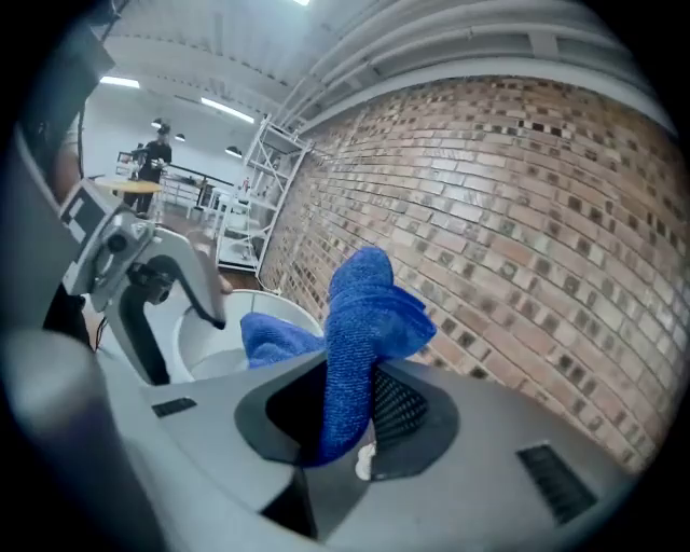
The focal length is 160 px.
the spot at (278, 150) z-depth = 2.143 m
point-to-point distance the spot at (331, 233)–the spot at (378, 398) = 1.020 m
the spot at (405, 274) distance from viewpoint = 0.618 m
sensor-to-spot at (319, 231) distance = 1.157 m
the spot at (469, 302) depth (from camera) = 0.432 m
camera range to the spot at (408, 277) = 0.609 m
